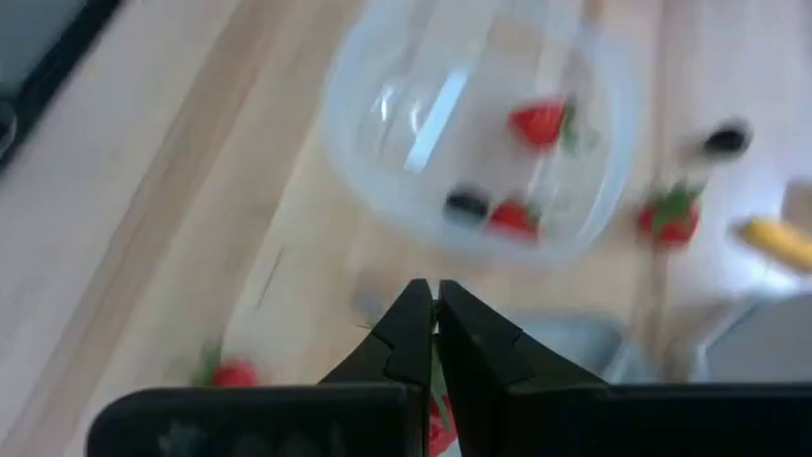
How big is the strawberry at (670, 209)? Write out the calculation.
Actual span ≈ 4.0 cm
Edges: (661, 245), (678, 183)
Apparent span = √((678 - 661)² + (245 - 183)²) = 64 px
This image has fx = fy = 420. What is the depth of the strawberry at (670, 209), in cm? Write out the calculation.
Depth = focal length · actual span / apparent span = 420 · 4.0 / 64 = 26.2 cm
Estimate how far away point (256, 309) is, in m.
0.213
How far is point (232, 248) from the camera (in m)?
0.221
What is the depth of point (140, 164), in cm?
22.6
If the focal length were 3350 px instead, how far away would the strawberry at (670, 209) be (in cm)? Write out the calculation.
Depth = focal length · actual span / apparent span = 3350 · 4.0 / 64 = 209.4 cm
